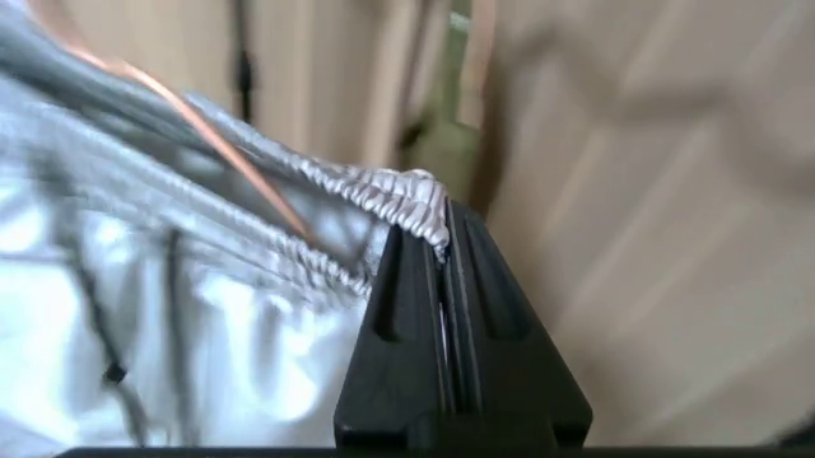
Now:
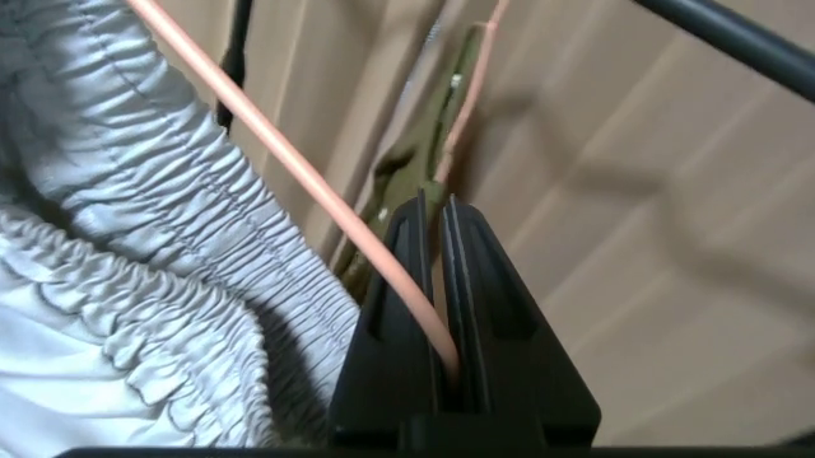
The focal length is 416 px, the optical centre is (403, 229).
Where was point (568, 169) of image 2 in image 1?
[610, 102]
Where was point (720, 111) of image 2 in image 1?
out of view
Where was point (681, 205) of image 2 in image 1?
[754, 116]
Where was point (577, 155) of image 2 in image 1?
[619, 85]
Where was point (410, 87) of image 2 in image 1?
[424, 50]
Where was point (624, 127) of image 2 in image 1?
[667, 40]
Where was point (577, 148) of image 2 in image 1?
[616, 76]
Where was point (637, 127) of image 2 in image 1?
[683, 36]
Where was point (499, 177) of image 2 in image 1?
[535, 127]
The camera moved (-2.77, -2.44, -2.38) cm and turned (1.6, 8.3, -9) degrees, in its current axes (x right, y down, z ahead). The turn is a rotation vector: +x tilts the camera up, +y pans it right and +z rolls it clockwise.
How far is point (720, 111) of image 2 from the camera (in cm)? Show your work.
Same point in image 1: out of view, so can't triangulate
Depth ~ 46.3 cm
